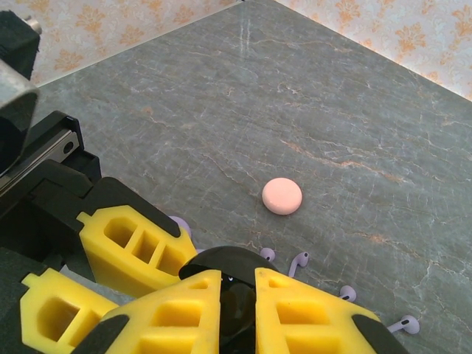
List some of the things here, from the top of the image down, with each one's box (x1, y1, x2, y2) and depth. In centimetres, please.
purple earbud: [170, 216, 192, 238]; 33.5 cm
purple earbud: [260, 248, 275, 262]; 31.8 cm
purple earbud: [288, 252, 309, 277]; 31.7 cm
purple earbud: [387, 315, 420, 335]; 28.1 cm

